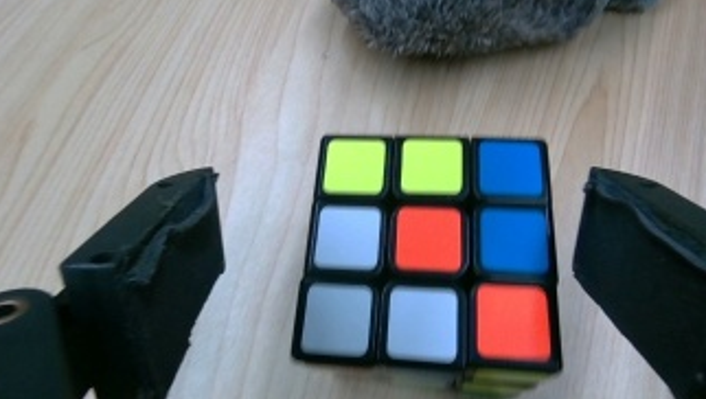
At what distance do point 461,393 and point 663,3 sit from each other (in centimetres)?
18.3

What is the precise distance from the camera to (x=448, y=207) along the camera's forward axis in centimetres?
9.5

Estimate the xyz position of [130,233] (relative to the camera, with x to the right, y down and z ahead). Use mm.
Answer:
(-36, 5, 77)

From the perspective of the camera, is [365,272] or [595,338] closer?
[365,272]

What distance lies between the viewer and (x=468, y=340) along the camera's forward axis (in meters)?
0.08

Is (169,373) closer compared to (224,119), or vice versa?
(169,373)

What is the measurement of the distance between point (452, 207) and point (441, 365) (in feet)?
0.10

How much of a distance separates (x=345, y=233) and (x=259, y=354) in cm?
8.2

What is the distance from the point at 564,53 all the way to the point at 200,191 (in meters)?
0.17

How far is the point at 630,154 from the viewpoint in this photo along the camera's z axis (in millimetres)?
170

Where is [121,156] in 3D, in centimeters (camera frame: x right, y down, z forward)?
(-9.7, -1.8, 20.3)

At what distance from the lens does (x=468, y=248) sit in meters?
0.09

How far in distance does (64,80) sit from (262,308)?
0.506ft

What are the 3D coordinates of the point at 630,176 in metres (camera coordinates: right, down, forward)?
(0.055, -0.005, 0.093)

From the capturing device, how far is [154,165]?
198mm

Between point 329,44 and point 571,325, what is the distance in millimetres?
151

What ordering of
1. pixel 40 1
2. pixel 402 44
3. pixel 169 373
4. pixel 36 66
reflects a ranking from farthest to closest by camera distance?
pixel 40 1 > pixel 36 66 > pixel 402 44 > pixel 169 373

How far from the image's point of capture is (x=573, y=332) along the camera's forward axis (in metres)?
0.15

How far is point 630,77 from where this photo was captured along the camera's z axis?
0.18 m

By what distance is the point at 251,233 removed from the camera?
178 millimetres

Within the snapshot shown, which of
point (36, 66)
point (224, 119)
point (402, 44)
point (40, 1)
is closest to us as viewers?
point (402, 44)

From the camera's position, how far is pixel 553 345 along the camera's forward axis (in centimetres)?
8.2

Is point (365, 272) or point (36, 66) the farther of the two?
point (36, 66)
